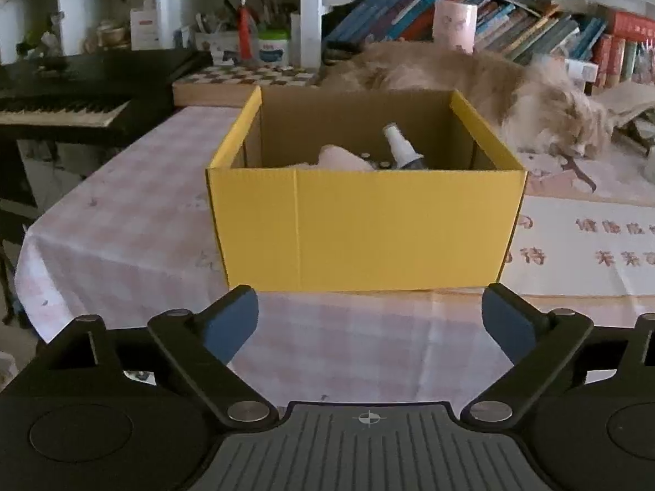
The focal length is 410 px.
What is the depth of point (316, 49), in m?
0.82
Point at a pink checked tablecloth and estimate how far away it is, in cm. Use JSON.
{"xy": [132, 218], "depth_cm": 41.1}
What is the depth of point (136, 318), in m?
0.39
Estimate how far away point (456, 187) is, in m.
0.29
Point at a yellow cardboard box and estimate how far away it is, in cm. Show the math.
Pixel: (365, 223)
Opposite edges: (207, 189), (523, 191)
Size in pixels = sqrt((523 - 207)^2 + (191 - 189)^2) = 316 px
Actual size: about 23.5 cm
Distance from the camera = focal length * actual size / size in pixels = 410 * 23.5 / 316 = 30.5 cm
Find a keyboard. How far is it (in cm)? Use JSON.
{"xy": [55, 96], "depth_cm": 73.3}
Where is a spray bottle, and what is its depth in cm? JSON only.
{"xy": [402, 148], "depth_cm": 42.8}
